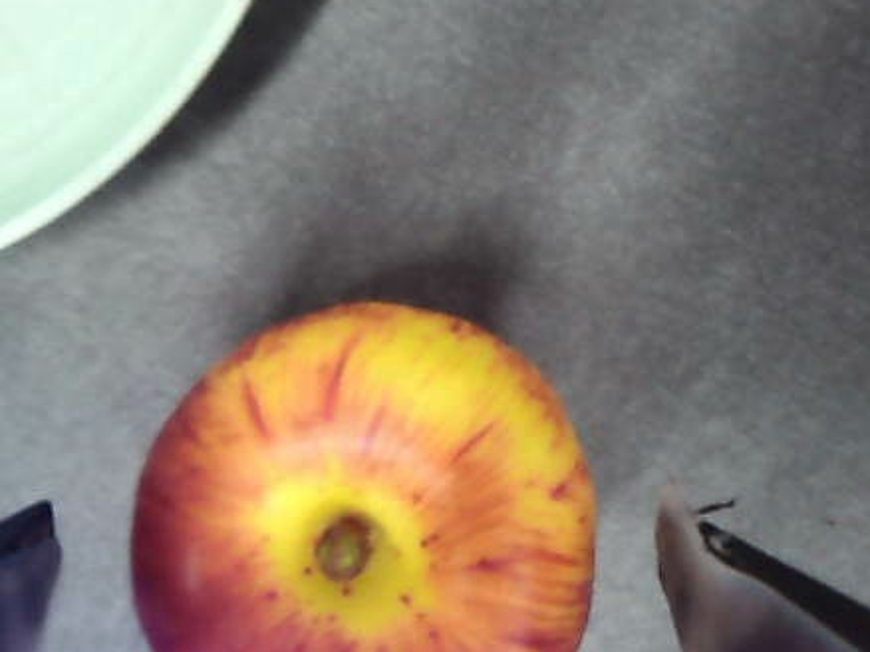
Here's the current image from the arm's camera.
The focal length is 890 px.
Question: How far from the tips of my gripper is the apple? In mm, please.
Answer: 17 mm.

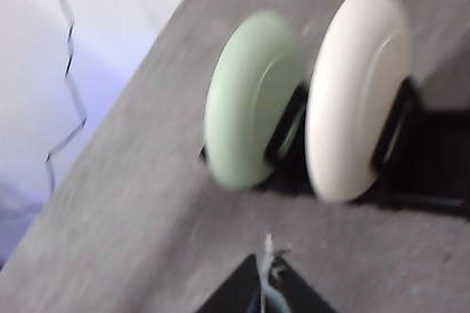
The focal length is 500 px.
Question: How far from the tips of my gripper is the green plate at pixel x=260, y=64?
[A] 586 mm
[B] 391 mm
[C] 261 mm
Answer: B

